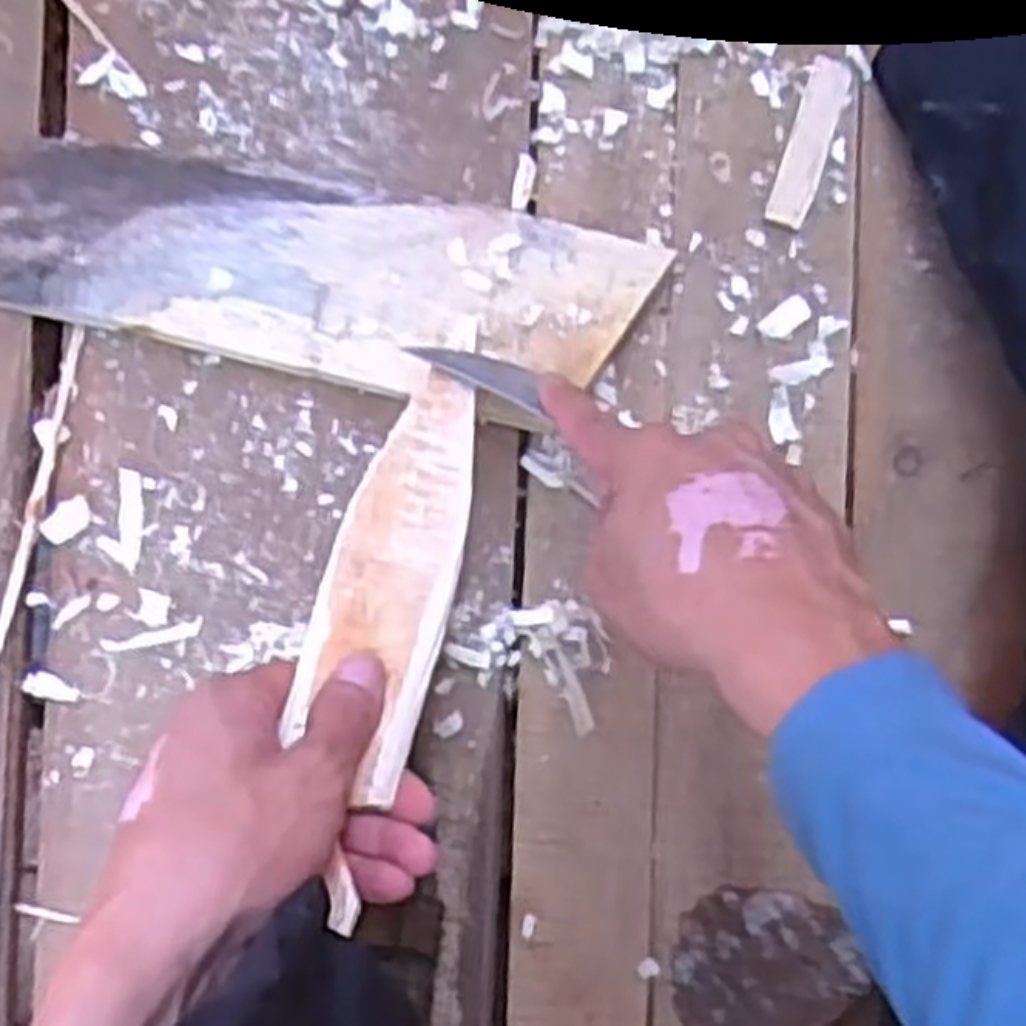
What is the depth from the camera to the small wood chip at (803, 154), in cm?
56.6
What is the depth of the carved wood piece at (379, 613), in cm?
46.7
